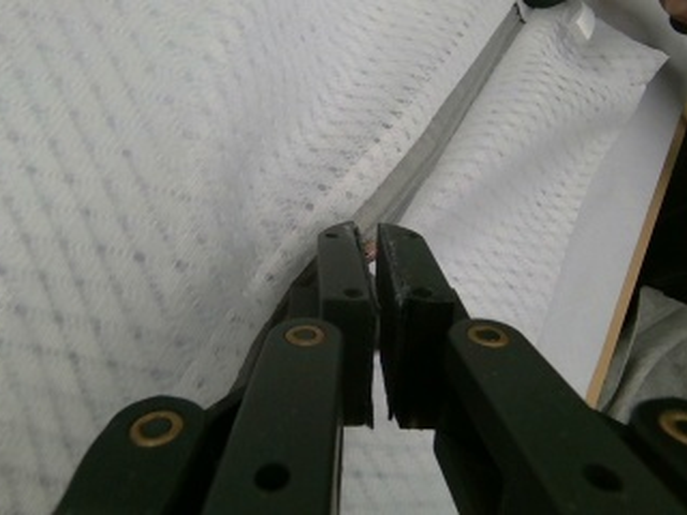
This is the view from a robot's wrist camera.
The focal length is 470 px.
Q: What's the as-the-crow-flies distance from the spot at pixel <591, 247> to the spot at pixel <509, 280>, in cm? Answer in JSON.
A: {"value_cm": 7.0}
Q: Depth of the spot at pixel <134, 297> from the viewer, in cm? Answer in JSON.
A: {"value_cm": 10.8}
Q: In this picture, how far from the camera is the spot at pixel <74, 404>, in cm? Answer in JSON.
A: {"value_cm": 9.8}
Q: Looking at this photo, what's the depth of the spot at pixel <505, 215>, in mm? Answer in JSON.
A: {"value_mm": 172}
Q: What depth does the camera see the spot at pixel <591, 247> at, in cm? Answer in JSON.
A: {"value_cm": 21.4}
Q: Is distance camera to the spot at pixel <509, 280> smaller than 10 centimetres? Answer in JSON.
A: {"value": false}
